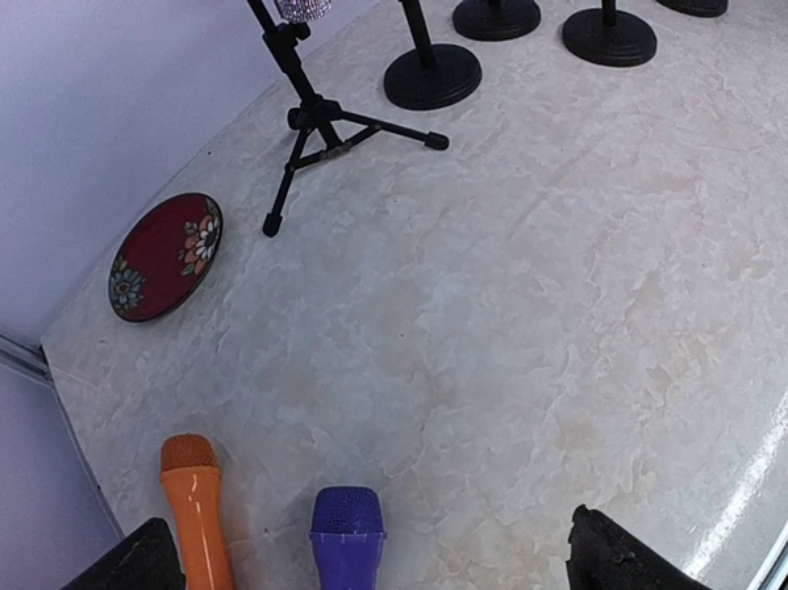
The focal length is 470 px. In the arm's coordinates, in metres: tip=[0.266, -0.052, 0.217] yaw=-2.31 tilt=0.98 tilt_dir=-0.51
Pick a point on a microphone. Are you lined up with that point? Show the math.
Microphone: at (347, 535)
Spot straight below the gripper: (478, 537)
Gap right in the image ≈ -0.071 m
Gap up in the image ≈ 0.005 m
Image right, in the arm's axes = (cos(yaw), sin(yaw)) = (cos(-2.31), sin(-2.31)) = (-0.674, -0.739)
Image up, in the arm's axes = (-sin(yaw), cos(yaw)) = (0.739, -0.674)
Move = gap right × image right + gap up × image up = -0.071 × (-0.674, -0.739) + 0.005 × (0.739, -0.674) = (0.052, 0.049) m
Target = tip + move = (0.266, -0.052) + (0.052, 0.049) = (0.318, -0.003) m
Distance to move = √(0.052² + 0.049²) = 0.071 m
Lined up (within 0.02 m)? 0.071 ≥ 0.02, so no
